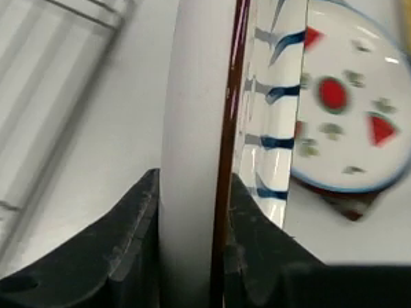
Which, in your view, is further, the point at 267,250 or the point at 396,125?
the point at 396,125

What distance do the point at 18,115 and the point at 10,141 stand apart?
0.95 inches

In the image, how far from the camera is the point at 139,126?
517mm

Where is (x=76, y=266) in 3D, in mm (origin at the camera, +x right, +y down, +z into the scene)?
(-20, 17, 83)

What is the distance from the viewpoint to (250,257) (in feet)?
0.284

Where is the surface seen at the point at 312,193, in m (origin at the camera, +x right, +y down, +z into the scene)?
(0.108, 0.039, 0.542)

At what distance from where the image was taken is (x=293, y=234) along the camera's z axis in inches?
20.72

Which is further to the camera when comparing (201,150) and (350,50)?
(350,50)

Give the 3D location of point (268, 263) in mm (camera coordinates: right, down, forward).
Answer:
(10, 17, 84)

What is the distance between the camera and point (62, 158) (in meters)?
0.493

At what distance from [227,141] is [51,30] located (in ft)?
1.516

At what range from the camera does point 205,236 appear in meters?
0.100

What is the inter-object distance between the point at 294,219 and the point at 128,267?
46.1cm

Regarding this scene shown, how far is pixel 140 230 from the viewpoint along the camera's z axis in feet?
0.330

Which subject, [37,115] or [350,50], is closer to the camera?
[37,115]

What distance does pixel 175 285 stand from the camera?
0.103 m

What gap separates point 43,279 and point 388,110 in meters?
0.517

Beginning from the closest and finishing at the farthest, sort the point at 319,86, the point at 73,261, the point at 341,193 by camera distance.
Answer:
the point at 73,261, the point at 341,193, the point at 319,86

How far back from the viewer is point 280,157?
10.34 inches

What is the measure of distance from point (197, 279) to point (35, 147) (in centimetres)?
41.7

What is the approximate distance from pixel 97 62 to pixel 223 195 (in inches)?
17.62

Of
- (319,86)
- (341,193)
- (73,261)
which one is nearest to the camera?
(73,261)

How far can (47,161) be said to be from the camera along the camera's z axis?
0.489 m
